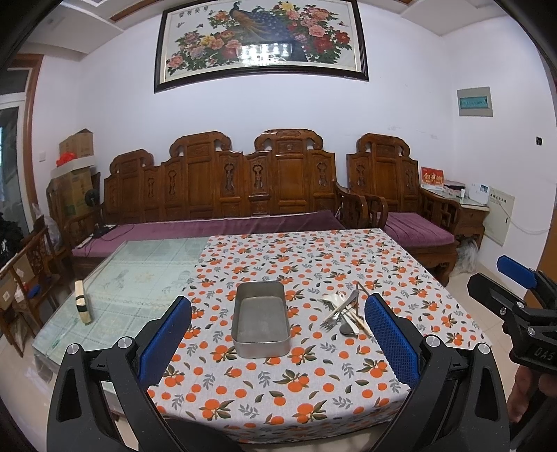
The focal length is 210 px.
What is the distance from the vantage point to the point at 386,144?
1.507 m

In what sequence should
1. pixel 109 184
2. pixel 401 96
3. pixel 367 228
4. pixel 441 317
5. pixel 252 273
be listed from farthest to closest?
1. pixel 109 184
2. pixel 401 96
3. pixel 367 228
4. pixel 252 273
5. pixel 441 317

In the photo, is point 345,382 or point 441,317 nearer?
point 345,382

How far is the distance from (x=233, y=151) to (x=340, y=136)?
33.87 inches

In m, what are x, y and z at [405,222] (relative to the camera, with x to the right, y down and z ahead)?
(0.905, -0.101, 1.330)

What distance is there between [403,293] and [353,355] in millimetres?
288

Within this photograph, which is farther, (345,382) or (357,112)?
(357,112)

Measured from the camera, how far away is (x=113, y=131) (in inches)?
55.01

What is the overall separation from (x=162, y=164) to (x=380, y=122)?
6.117 feet

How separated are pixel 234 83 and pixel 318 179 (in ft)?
3.406

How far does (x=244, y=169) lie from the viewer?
5.114 feet

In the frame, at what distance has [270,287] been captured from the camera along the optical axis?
57.1cm

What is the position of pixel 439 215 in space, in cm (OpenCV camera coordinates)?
(124.7, -16.4, 130.5)

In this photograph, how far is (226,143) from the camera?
1509 millimetres

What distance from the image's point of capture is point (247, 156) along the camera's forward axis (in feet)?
5.064

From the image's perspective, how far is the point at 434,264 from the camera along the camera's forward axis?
1155mm

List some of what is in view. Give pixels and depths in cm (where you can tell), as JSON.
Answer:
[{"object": "carved wooden sofa", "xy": [244, 188], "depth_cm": 157.9}, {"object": "empty metal tray", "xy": [261, 320], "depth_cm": 50.0}, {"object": "small wrapped block", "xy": [83, 303]}, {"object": "orange-print tablecloth", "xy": [299, 264], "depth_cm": 73.9}, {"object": "glass-topped table", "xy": [139, 278]}]

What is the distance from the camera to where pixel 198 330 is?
463 mm
